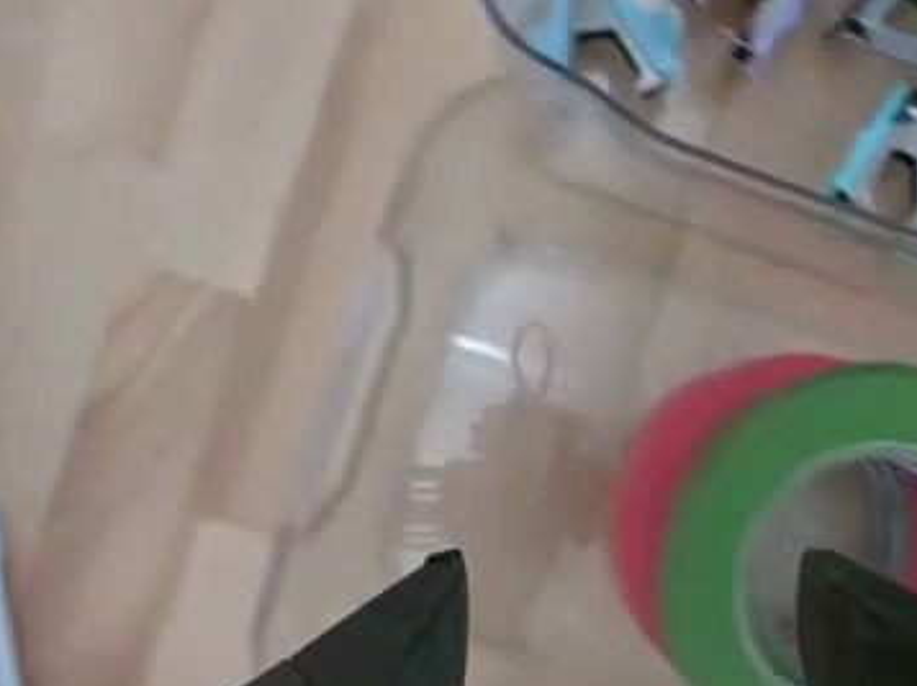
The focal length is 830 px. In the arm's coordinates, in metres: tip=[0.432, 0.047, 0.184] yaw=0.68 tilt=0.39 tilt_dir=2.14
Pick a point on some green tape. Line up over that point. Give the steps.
Green tape: pixel (879, 409)
Going straight down, the gripper lands at: (569, 509)
Offset right in the picture ≈ 0.082 m
Offset up in the picture ≈ 0.031 m
Picture right, in the arm's axes = (cos(yaw), sin(yaw)) = (cos(0.68), sin(0.68)) = (0.778, 0.629)
Picture up, in the arm's axes = (-sin(yaw), cos(yaw)) = (-0.629, 0.778)
Move = offset right · picture right + offset up · picture up = 0.082 · (0.778, 0.629) + 0.031 · (-0.629, 0.778) = (0.044, 0.076) m
Goal = tip + move = (0.432, 0.047) + (0.044, 0.076) = (0.476, 0.123) m
Length of the move = √(0.044² + 0.076²) = 0.088 m
Lined up before the move (within 0.02 m)? 0.088 ≥ 0.02, so no
